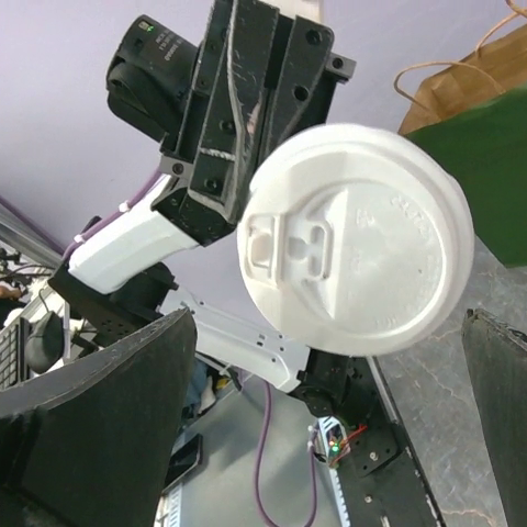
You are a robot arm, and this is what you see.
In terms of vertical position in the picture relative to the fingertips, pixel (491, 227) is further up.
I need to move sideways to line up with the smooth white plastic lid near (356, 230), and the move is 1.0 centimeters to the right.
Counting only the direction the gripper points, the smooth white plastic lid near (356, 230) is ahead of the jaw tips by 3.4 centimeters.
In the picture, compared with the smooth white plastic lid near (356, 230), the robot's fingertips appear lower.
